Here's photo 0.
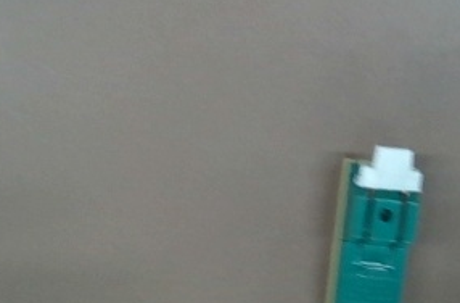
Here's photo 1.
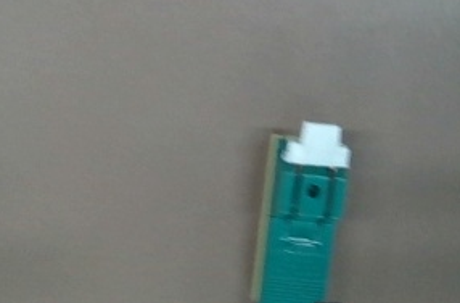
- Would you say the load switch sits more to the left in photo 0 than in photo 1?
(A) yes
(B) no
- (B) no
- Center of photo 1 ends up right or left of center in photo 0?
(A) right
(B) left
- (A) right
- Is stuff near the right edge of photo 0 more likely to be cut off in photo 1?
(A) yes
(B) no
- (B) no
